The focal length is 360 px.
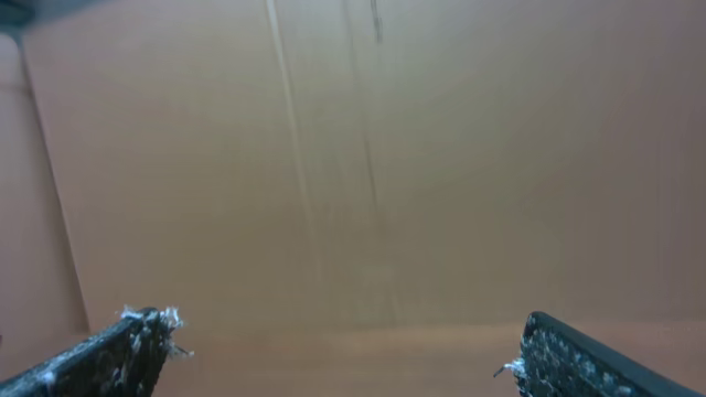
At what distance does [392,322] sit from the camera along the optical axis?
0.663 m

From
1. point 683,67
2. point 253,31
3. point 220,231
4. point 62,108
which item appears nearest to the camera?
point 683,67

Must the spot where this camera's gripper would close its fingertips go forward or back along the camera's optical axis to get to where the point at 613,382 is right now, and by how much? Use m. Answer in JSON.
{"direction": "back", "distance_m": 0.030}

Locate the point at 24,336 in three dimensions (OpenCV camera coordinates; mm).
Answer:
(-775, 335, 847)

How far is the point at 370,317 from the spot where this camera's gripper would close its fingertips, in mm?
613

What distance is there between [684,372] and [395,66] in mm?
567

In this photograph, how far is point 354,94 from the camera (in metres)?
0.634

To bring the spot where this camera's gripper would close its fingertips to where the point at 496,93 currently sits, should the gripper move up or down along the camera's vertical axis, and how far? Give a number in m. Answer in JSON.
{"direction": "up", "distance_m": 0.199}

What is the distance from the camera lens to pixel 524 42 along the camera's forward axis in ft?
1.787

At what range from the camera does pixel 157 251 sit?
0.812m

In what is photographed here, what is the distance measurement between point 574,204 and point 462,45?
305 mm

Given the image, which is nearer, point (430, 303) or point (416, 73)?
point (416, 73)

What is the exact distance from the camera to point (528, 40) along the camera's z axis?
0.542 m

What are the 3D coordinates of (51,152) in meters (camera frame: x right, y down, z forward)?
(-0.739, -0.109, 0.876)

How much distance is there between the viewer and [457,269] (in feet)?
2.023

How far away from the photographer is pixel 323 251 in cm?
68.9

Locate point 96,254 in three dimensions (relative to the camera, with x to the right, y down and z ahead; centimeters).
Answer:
(-62.2, 14.1, 87.1)

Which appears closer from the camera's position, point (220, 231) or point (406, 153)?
point (406, 153)

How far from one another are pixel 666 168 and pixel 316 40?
23.06 inches

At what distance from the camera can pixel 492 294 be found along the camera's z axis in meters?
0.604

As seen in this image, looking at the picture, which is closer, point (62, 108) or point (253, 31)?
point (253, 31)

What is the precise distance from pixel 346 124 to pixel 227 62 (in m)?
0.275

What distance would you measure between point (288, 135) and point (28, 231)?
74.5 centimetres

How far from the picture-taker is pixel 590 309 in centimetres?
56.1

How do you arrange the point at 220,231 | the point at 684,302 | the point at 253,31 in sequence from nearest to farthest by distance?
the point at 684,302 → the point at 253,31 → the point at 220,231

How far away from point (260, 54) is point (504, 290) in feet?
2.001

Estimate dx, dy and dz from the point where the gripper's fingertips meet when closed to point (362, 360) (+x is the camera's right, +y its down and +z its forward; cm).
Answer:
(2.1, 23.2, 48.8)
